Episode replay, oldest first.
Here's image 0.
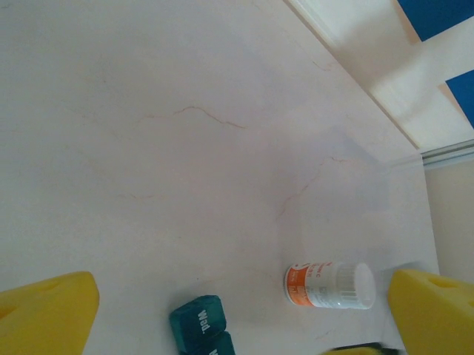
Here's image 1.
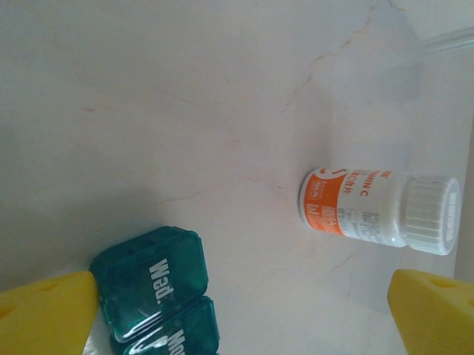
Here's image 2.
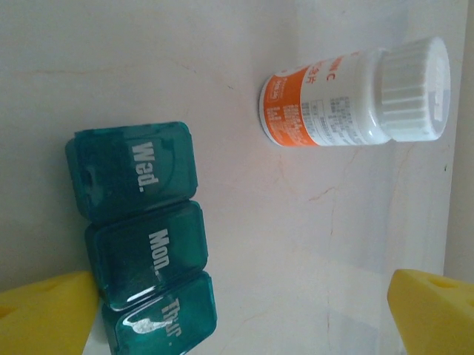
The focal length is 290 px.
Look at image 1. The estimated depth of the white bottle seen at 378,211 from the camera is 15.6 centimetres.
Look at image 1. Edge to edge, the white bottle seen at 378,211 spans 4.2 centimetres.
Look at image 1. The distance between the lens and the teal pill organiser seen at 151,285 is 10.2 centimetres.
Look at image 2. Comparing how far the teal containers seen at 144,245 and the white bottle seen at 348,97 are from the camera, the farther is the white bottle.
